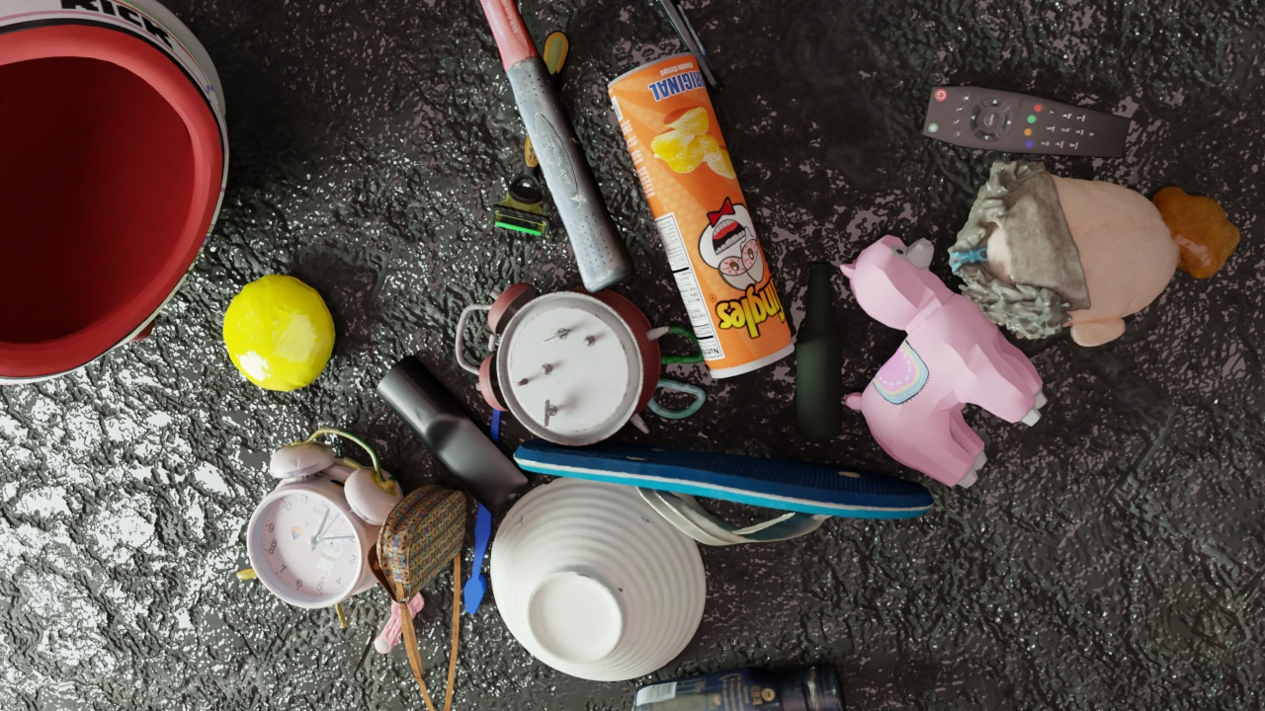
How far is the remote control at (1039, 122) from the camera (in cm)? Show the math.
Edges: (926, 111), (1126, 140)
Actual size across the view ≈ 13.2 cm
Apparent size = sqrt((1126 - 926)^2 + (140 - 111)^2) = 202 px
Focal length ≈ 910 px
Depth = focal length * actual size / apparent size = 910 * 13.2 / 202 = 59.5 cm
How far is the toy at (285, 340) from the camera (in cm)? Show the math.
Edges: (281, 274), (281, 391)
Actual size across the view ≈ 9.3 cm
Apparent size = 391 - 274 = 117 px
Depth = focal length * actual size / apparent size = 910 * 9.3 / 117 = 72.3 cm
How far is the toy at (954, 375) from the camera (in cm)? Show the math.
Edges: (878, 240), (1033, 425)
Actual size across the view ≈ 16.2 cm
Apparent size = sqrt((1033 - 878)^2 + (425 - 240)^2) = 241 px
Depth = focal length * actual size / apparent size = 910 * 16.2 / 241 = 61.2 cm
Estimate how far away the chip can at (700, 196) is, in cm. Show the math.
Edges: (646, 63), (755, 370)
Actual size across the view ≈ 22.4 cm
Apparent size = sqrt((755 - 646)^2 + (370 - 63)^2) = 326 px
Depth = focal length * actual size / apparent size = 910 * 22.4 / 326 = 62.5 cm
